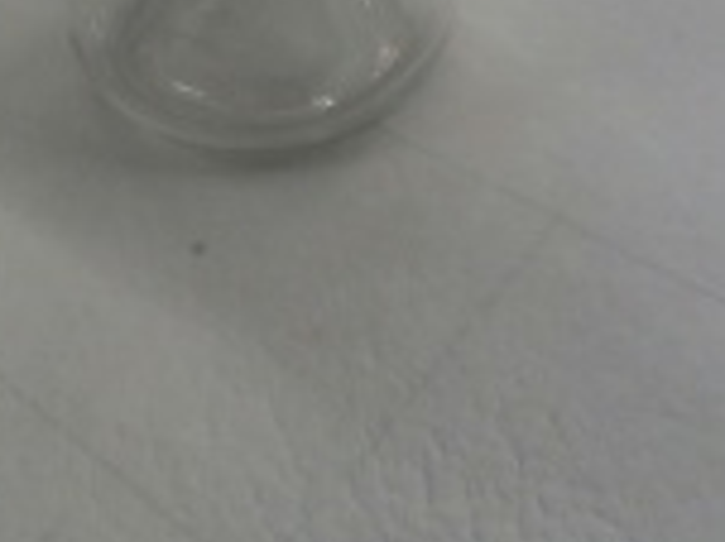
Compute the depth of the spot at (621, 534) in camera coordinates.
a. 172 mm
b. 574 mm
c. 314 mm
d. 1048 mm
a

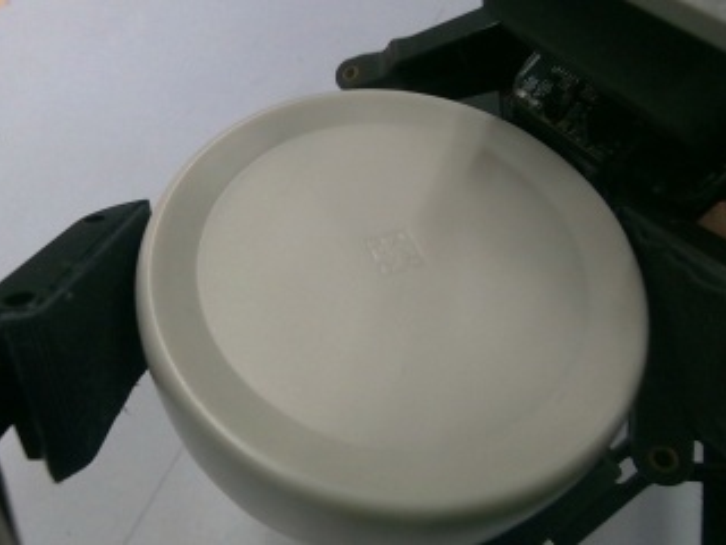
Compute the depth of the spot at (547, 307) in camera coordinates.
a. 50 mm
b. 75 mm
b

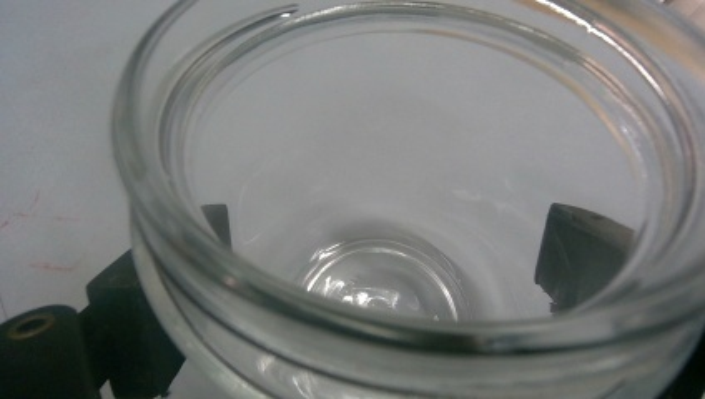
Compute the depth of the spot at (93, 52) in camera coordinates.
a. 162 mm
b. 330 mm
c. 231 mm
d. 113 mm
c

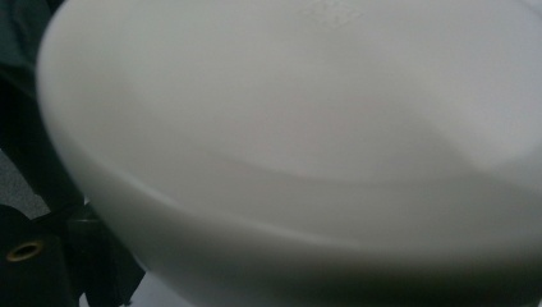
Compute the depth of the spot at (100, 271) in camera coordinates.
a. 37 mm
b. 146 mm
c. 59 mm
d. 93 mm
c

